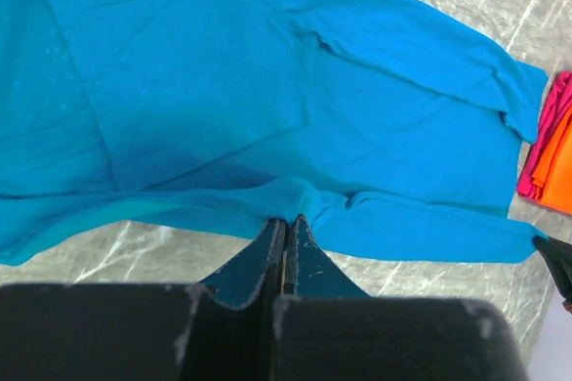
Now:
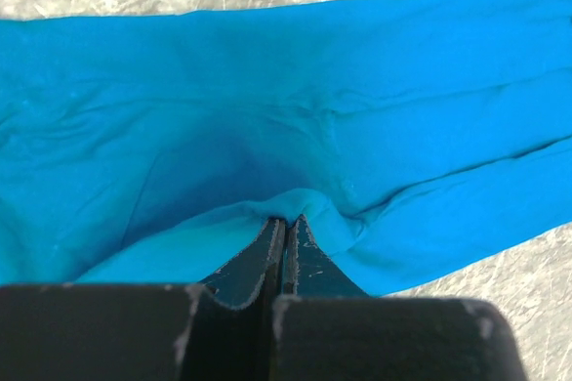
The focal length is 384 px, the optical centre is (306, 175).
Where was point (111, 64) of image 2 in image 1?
out of view
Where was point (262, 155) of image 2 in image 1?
[253, 47]
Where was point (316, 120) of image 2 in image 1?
[303, 43]
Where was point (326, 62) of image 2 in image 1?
[324, 2]
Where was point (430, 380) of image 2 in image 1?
on the gripper
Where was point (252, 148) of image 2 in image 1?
[248, 36]
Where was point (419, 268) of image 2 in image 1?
[342, 220]
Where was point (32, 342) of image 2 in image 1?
on the gripper
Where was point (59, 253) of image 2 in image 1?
[54, 36]
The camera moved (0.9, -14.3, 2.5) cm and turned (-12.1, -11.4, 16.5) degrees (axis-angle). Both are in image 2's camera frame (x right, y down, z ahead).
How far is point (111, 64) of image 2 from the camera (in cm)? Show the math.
Match in image 1: out of view, so can't triangulate
Depth by eye: about 20.6 cm
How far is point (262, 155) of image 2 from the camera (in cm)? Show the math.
Match in image 1: (253, 47)
Lens distortion: small
With the camera's turn undone = (253, 47) rotated by (12.1, 11.4, -16.5) degrees = (279, -36)
Shift in y = -36 - 155 = -191 px
Pixels from centre = -36 - 175 = -211 px
Depth = (focal length * move down - pixels from centre * move ahead) / shift = (384 * (-14.3) - (-211) * 2.5) / (-191) = (-5491.2 - (-527.5)) / (-191) = -4963.7 / (-191) = 26.0 cm
